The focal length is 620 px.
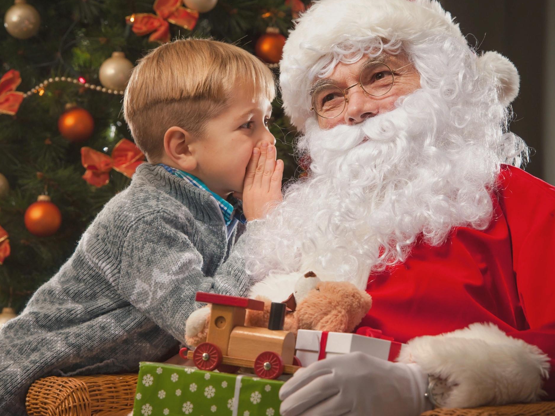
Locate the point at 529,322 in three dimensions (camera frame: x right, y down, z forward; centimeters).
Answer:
(59, 27, 145)

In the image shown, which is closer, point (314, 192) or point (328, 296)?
point (328, 296)

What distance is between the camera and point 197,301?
1.31 m

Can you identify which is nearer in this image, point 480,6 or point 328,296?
point 328,296

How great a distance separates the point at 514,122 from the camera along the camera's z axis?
3.79 m

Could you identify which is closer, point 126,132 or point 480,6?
point 126,132

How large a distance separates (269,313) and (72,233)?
5.49 feet

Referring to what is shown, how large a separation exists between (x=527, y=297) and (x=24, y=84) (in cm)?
227

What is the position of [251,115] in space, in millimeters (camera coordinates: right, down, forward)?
(-78, -281, 1873)

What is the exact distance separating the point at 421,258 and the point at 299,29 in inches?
34.4

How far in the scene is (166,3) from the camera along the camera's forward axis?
256 cm

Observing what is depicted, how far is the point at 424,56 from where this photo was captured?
5.99 ft

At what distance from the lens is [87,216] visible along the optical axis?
2660 millimetres

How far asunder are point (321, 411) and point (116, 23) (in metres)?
2.09

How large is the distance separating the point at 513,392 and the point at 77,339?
1084mm

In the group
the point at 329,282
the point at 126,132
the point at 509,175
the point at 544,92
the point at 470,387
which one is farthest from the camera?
the point at 544,92

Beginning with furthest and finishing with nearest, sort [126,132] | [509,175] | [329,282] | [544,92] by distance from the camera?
[544,92] > [126,132] > [509,175] > [329,282]

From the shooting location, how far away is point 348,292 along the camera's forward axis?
129 centimetres

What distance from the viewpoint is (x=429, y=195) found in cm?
165

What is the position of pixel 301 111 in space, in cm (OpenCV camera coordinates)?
(8, -32, 203)

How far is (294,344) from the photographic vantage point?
1.19 metres

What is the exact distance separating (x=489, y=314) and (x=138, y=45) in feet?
6.13

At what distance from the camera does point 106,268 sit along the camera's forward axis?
168 cm
